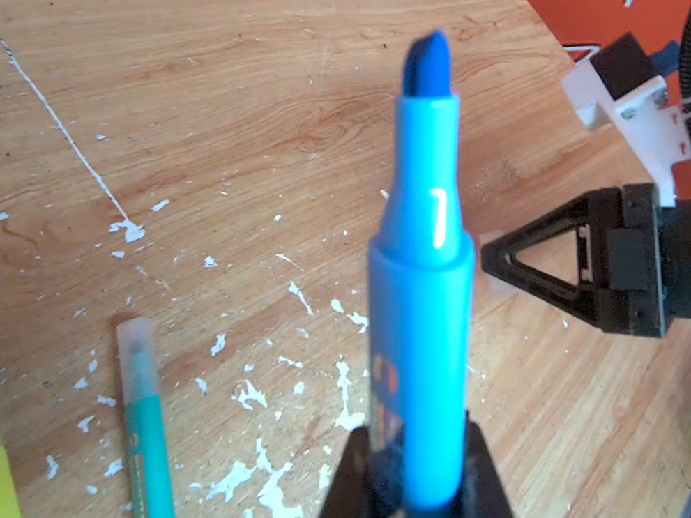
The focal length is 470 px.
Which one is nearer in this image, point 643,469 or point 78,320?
point 78,320

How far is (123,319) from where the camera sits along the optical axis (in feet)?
0.856

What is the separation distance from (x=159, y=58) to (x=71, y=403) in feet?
0.674

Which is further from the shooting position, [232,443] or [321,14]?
[321,14]

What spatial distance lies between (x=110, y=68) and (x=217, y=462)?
0.757ft

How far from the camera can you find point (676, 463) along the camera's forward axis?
0.364 meters

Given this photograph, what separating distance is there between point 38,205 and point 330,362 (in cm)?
17.5

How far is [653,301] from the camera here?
0.692ft

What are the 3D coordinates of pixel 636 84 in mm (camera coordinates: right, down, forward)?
(161, -90, 232)

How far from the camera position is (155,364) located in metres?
0.252

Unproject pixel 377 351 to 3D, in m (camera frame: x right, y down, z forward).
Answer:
(0.005, 0.011, 0.064)

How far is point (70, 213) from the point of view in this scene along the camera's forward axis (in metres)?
0.269

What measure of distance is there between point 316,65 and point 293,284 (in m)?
0.181

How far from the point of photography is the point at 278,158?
1.082 ft

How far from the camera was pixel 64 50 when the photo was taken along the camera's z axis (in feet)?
0.986

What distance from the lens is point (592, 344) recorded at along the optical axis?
37.8 centimetres

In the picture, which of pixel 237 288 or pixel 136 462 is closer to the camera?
pixel 136 462

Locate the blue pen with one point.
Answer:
(420, 286)
